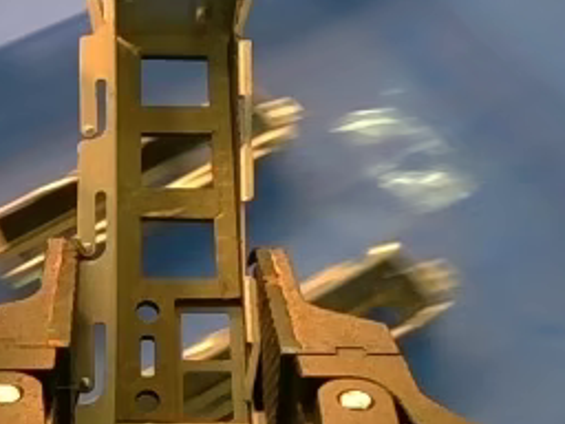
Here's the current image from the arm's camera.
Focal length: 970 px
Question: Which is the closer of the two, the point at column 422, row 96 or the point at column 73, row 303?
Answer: the point at column 73, row 303

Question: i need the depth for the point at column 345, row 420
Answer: approx. 4.3 inches

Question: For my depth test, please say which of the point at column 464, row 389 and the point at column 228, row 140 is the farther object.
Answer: the point at column 464, row 389

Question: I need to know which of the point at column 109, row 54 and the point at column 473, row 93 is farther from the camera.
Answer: the point at column 473, row 93

